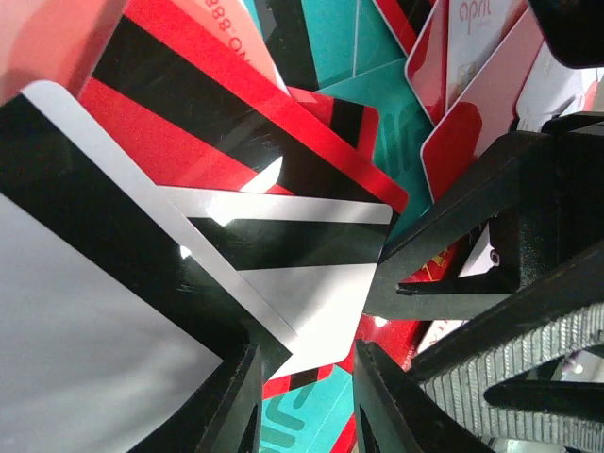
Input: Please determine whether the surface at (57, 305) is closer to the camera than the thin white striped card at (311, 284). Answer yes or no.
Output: Yes.
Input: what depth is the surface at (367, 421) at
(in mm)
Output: Maybe 83 millimeters.
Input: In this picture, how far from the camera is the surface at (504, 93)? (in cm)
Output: I'd estimate 13.7 centimeters.
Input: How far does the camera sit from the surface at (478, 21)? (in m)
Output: Looks like 0.116 meters.
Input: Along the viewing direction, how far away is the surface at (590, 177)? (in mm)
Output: That's 106 millimeters.
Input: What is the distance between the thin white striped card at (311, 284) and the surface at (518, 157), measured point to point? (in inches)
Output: I get 2.9 inches.
